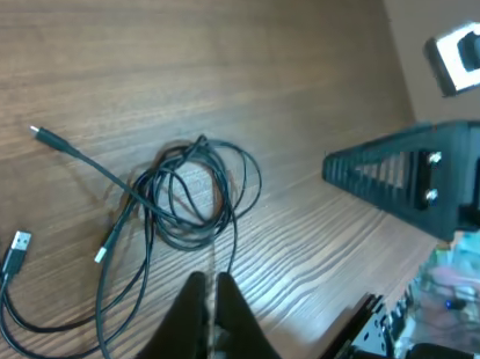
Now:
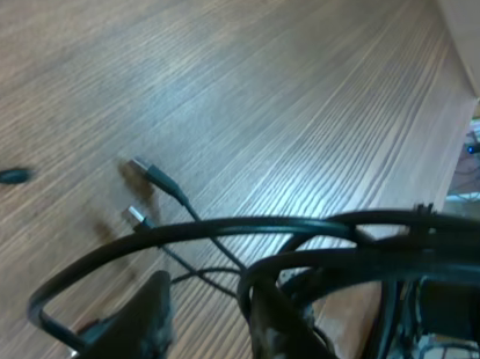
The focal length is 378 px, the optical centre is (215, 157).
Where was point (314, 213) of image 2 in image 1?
[277, 255]
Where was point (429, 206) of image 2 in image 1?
[378, 298]
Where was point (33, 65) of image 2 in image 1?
[115, 66]
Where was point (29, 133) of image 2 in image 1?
[98, 105]
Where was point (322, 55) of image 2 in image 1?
[314, 140]
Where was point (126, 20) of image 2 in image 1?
[181, 63]
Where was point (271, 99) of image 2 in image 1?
[266, 154]
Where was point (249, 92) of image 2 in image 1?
[250, 142]
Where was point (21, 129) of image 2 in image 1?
[94, 100]
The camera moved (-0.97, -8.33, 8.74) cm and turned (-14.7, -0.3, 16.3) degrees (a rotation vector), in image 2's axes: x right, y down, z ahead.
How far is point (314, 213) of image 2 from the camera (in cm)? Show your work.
In image 1: (277, 255)
Lens distortion: small
Without the rotation = (277, 255) rotated by (14.7, 0.3, -16.3) degrees = (288, 136)
Shift in y = 136 - 213 = -77 px
Pixels from centre = 136 - 157 = -21 px
Depth = (focal length · move down - pixels from centre · move ahead) / shift = (378 · (-8.33) - (-21) · 8.74) / (-77) = (-3148.74 - (-183.54)) / (-77) = -2965.2 / (-77) = 38.5 cm
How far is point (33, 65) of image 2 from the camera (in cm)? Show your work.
In image 1: (115, 66)
Lens distortion: small
Without the rotation = (115, 66) rotated by (14.7, 0.3, -16.3) degrees = (70, -8)
Shift in y = -8 - 65 = -73 px
Pixels from centre = -8 - 157 = -165 px
Depth = (focal length · move down - pixels from centre · move ahead) / shift = (378 · (-8.33) - (-165) · 8.74) / (-73) = (-3148.74 - (-1442.1)) / (-73) = -1706.64 / (-73) = 23.4 cm
